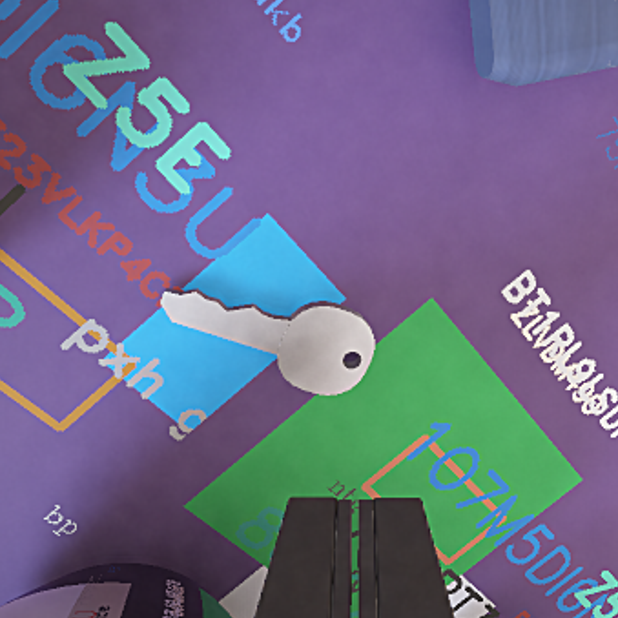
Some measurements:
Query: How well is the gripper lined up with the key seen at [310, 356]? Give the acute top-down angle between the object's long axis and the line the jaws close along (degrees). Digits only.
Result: 23
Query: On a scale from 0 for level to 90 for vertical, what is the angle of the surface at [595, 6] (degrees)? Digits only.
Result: 0
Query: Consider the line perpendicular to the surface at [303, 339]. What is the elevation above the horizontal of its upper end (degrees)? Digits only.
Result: 90
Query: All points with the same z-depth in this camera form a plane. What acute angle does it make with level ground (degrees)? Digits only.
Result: 20
